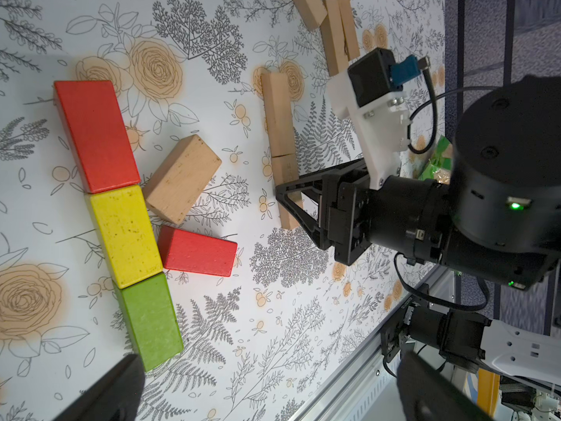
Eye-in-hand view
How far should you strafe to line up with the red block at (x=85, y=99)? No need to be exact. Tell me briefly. Should be 0.10 meters to the left.
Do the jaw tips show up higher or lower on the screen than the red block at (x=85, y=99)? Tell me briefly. The jaw tips are lower in the picture.
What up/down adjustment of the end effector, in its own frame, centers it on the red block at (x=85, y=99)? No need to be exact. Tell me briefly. Move the gripper 0.08 meters up.
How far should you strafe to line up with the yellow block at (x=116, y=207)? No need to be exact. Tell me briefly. Should be 0.09 meters to the left.
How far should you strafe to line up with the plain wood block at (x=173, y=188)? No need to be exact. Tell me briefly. Should be 0.07 meters to the left.
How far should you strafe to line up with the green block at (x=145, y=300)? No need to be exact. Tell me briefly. Should be 0.08 meters to the left.
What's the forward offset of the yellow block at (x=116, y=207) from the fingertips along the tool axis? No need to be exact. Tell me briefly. 0.09 meters along the approach axis.
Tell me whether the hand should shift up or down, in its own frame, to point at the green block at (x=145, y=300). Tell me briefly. You'd move down.
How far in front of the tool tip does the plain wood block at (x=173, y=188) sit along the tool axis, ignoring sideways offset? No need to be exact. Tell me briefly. 0.11 meters ahead.
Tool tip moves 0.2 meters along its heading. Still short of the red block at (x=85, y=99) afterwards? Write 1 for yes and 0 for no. 0
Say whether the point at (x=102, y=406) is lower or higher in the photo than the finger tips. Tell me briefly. The point at (x=102, y=406) is lower in the photo.
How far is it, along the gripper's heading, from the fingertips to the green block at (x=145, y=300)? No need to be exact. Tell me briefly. Something like 0.07 meters.
